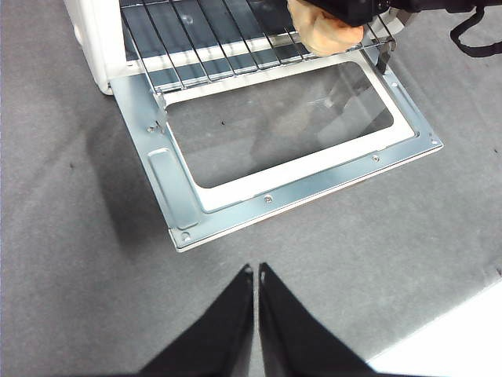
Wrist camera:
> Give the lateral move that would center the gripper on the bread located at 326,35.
5.8 centimetres right
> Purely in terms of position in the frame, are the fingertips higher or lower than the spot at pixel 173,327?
higher
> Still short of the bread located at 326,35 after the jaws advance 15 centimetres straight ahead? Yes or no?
yes
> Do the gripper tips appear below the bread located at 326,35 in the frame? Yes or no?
yes
